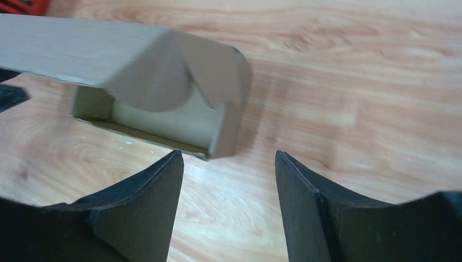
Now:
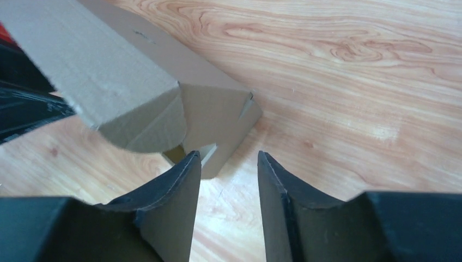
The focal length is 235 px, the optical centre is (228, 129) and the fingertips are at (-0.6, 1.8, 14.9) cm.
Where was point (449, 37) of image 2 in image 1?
[393, 19]
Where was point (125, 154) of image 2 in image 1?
[96, 169]
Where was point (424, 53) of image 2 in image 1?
[373, 37]
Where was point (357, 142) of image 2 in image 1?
[318, 131]
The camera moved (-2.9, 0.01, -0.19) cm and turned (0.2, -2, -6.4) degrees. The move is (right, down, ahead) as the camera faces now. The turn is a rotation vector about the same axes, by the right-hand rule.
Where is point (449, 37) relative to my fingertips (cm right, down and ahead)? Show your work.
Match in image 1: (393, 19)
Lens distortion: small
Corrected for the turn = (393, 19) rotated by (-0.2, 2, 6.4) degrees = (417, 37)
Parallax in x = 417 - 449 = -32 px
Pixels from centre = 417 - 228 = 189 px
Depth = (focal length * move right - pixels from centre * move ahead) / parallax = (235 * (-2.9) - 189 * (-0.19)) / (-32) = (-681.5 - (-35.91)) / (-32) = -645.59 / (-32) = 20.2 cm
Right of the camera ~ 19.2 cm
Down from the camera ~ -8.0 cm
From the fingertips = (right, down, depth) - fingertips = (19.2, -8.0, 20.2) - (-0.6, 1.8, 14.9) = (19.8, -9.8, 5.3) cm
If I closed now, would that point be between the fingertips? no
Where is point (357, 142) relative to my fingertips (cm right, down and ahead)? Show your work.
Match in image 1: (318, 131)
Lens distortion: small
Corrected for the turn = (318, 131) rotated by (-0.2, 2, 6.4) degrees = (327, 142)
Parallax in x = 327 - 357 = -30 px
Pixels from centre = 327 - 228 = 99 px
Depth = (focal length * move right - pixels from centre * move ahead) / parallax = (235 * (-2.9) - 99 * (-0.19)) / (-30) = (-681.5 - (-18.81)) / (-30) = -662.69 / (-30) = 22.1 cm
Right of the camera ~ 12.3 cm
Down from the camera ~ 1.2 cm
From the fingertips = (right, down, depth) - fingertips = (12.3, 1.2, 22.1) - (-0.6, 1.8, 14.9) = (12.9, -0.6, 7.2) cm
If I closed now, would that point be between the fingertips? no
